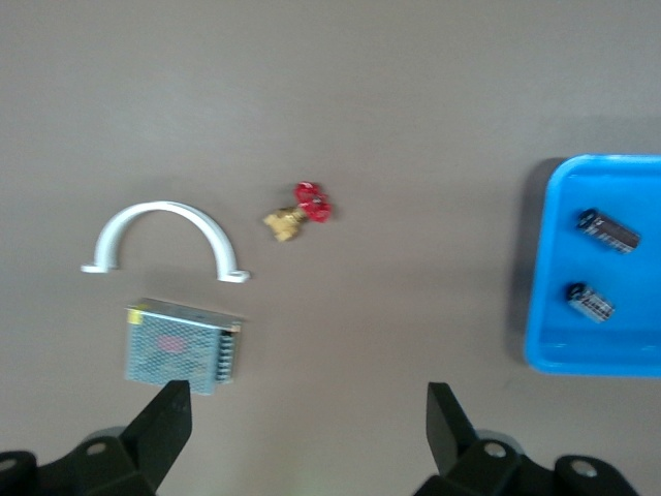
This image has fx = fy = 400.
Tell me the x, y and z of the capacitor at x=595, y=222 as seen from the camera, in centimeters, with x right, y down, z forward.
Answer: [29.5, -3.3, 44.7]
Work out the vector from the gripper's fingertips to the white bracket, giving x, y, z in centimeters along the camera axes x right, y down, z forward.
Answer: [-26.0, -8.3, 31.8]
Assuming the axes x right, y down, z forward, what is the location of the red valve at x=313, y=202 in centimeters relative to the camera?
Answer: [-2.3, -5.6, 44.5]
